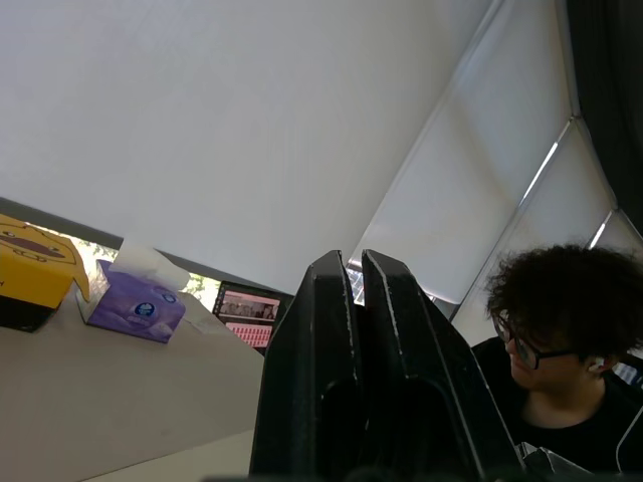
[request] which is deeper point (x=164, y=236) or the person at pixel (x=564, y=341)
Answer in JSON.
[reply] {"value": "point (x=164, y=236)"}
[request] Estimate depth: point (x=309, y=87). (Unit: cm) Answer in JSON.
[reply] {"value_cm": 87.3}
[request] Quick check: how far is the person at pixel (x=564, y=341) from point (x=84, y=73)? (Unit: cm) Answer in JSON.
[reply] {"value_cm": 83.3}
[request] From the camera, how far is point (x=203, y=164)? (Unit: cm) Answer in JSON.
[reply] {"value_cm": 79.3}
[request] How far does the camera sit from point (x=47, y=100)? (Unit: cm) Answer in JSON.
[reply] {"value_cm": 58.7}
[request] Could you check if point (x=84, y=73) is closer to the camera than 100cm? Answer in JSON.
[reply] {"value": true}
